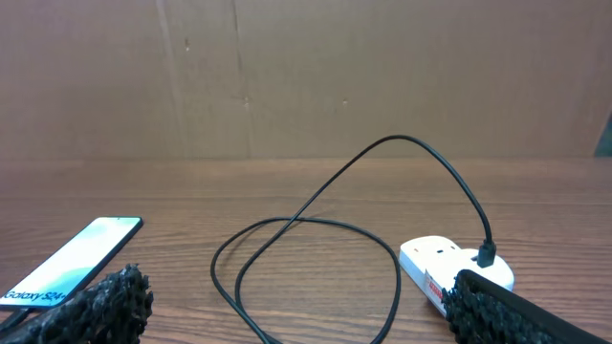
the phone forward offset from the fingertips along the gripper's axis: 20.7 centimeters
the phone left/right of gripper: Left
